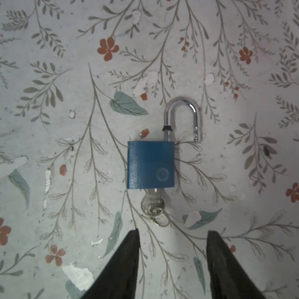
Distance and direction, both horizontal and vertical, from the gripper's aim to the blue padlock at (151,166)? left 16 millimetres, up 16 millimetres
how much do we shift the wrist sideways to center the fingers on the floral table cover at (13,124) left 128 millimetres
Which side would I find the key at (153,204) on relative to my fingers, left or right? left
How far does the arm still need to advance before the fingertips are even with the blue padlock at (151,166)? 47 millimetres
Estimate how much forward motion is left before the fingertips draw level with the key at (153,204). 43 millimetres
up/down in my cam frame to face the floral table cover at (13,124) up
What is the distance between the camera and the floral table cover at (13,124)? 135 millimetres
